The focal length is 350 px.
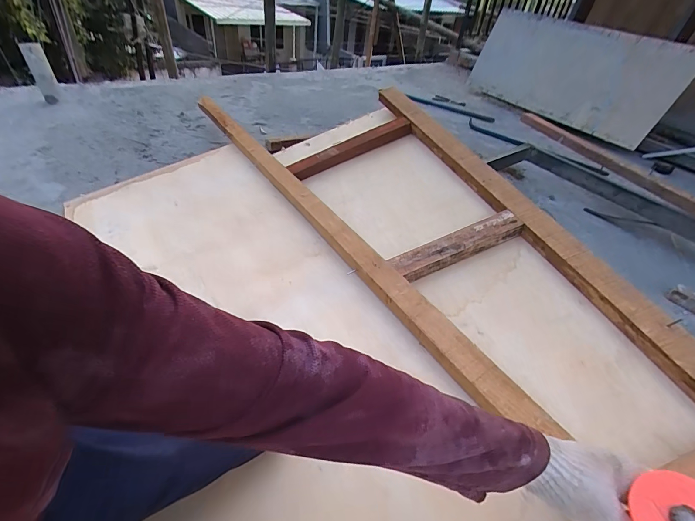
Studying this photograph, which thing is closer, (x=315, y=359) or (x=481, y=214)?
(x=315, y=359)

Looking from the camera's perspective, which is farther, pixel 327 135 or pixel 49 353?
pixel 327 135

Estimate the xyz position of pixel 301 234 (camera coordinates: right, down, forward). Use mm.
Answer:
(-109, -62, 838)

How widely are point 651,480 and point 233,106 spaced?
2016 mm

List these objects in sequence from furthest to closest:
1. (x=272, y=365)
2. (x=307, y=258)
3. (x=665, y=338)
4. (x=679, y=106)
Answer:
(x=679, y=106), (x=307, y=258), (x=665, y=338), (x=272, y=365)

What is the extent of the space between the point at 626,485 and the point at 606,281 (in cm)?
44.2

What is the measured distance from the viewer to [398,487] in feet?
1.613

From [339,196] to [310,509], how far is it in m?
0.754

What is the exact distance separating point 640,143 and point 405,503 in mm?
2129

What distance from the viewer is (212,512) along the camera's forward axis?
0.486m

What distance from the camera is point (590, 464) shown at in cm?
33.2

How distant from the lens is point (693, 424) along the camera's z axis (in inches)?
21.50

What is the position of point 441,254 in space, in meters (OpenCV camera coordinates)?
(0.205, -0.013, 0.763)

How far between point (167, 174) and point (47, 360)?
3.627 feet

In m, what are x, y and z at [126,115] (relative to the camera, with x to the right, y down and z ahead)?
(-0.995, -0.654, 1.569)

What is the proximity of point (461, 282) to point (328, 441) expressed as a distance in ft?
1.861

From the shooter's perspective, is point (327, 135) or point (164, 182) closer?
point (164, 182)

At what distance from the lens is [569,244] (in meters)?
0.718

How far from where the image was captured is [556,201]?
1.366 m

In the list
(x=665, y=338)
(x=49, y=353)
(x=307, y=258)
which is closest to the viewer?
(x=49, y=353)

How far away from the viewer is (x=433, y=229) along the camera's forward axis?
2.831ft

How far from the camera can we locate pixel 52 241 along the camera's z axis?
16.1 centimetres

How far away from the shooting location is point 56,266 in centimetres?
15.3
